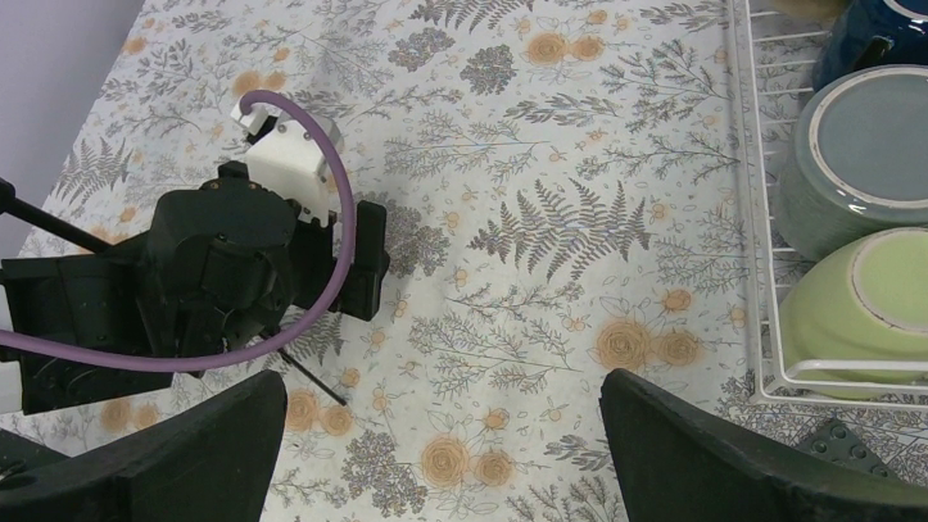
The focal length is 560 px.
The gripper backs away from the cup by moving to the left.
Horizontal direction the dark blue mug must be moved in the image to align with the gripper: left.
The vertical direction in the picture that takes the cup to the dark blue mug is up.
